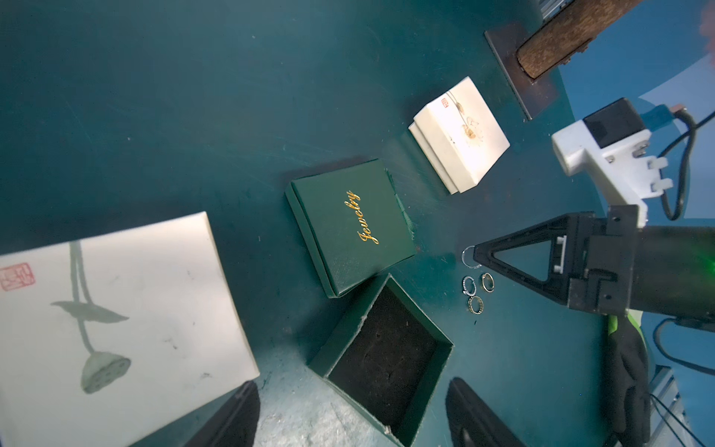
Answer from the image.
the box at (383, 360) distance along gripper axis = 2.4 in.
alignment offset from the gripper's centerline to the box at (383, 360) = 0.8 in right, 2.6 in down.
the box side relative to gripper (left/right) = Right.
